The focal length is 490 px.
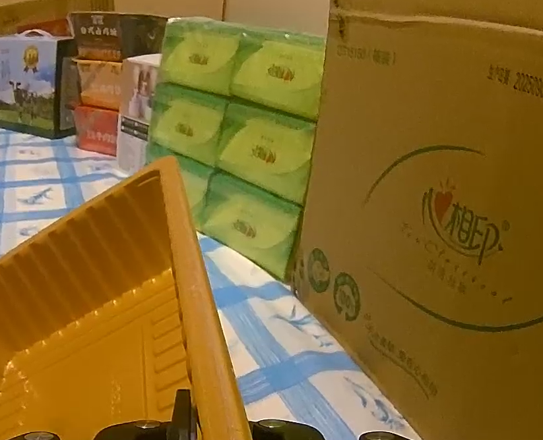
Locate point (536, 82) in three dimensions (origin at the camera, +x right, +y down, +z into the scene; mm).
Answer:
(139, -75, 225)

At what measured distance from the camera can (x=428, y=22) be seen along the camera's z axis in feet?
0.96

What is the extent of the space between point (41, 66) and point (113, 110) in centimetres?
22.0

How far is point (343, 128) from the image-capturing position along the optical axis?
40.3 centimetres

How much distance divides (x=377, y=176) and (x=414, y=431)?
188 mm

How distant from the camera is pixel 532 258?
0.24 metres

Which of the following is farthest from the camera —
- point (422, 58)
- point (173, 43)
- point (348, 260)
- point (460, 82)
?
point (173, 43)

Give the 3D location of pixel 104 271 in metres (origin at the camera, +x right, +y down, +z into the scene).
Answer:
(-0.106, 0.032, 0.300)

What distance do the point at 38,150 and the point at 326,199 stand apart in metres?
0.60

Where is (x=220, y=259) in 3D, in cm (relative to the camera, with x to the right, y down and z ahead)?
(-5.5, 4.3, 52.5)

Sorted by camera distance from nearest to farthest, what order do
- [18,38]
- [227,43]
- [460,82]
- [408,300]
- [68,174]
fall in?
[460,82]
[408,300]
[227,43]
[68,174]
[18,38]

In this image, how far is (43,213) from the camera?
0.57m

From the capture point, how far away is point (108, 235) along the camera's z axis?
29.3 cm

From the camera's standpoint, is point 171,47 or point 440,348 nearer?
point 440,348

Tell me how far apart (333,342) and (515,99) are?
0.837ft

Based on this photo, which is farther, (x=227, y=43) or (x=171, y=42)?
(x=171, y=42)

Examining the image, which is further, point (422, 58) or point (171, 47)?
point (171, 47)

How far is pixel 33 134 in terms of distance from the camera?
90.8cm

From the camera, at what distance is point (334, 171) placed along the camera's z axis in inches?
16.57

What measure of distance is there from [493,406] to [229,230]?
35.5 centimetres

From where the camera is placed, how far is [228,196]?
0.55m

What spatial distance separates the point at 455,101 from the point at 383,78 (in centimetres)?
7.8

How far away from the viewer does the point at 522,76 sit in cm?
23.2
